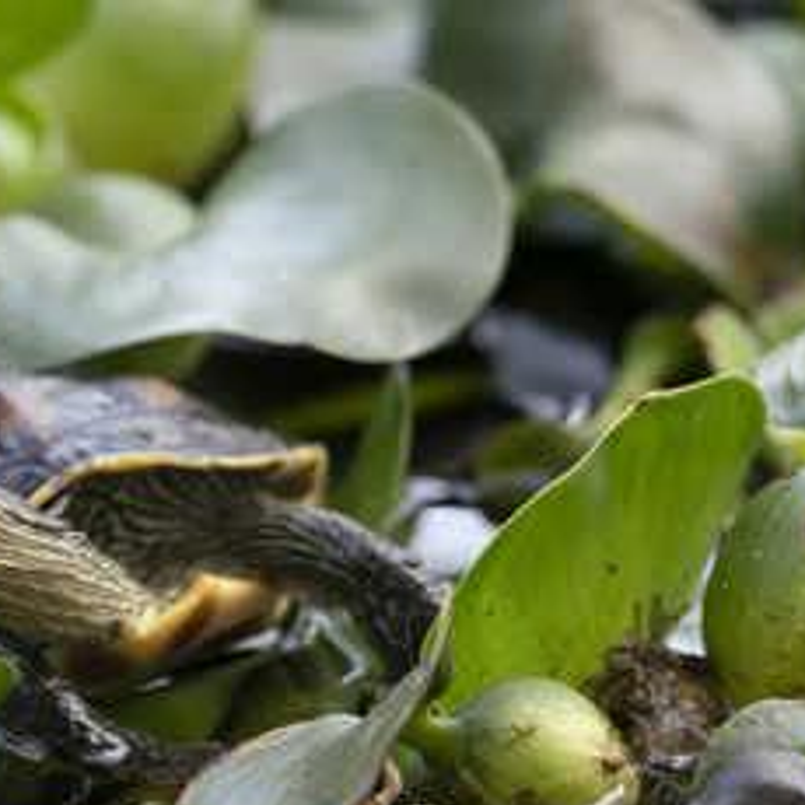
Input: Can you tell me whether the bulbous water hyacinth stem at (526, 757) or the green leaf at (257, 246) is closer to the camera?
a: the bulbous water hyacinth stem
b: the green leaf
Output: a
Input: The turtle is how far from the camera?
a: 16 cm
b: 126 cm
c: 63 cm
d: 32 cm
Output: c
Input: Let me know the depth of the surface at (568, 103).
a: 79 cm
b: 154 cm
Output: a
Input: camera to the surface at (26, 306) distance pls
a: 19 cm
b: 69 cm
c: 132 cm
d: 36 cm
Output: b
